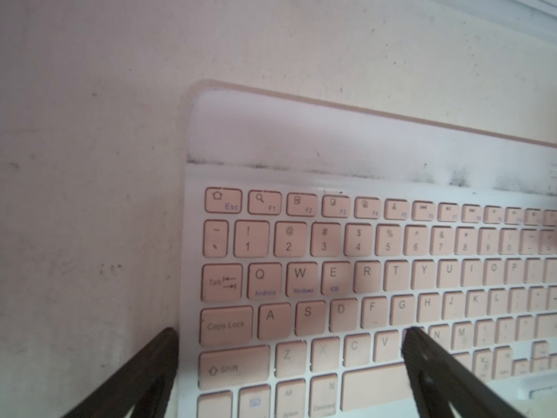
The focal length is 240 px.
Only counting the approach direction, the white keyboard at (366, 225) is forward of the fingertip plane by 4 cm.
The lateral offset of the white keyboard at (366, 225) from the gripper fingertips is 4 cm right.
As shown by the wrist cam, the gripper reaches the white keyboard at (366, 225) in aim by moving up.
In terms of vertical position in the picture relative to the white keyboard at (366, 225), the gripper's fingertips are further down.
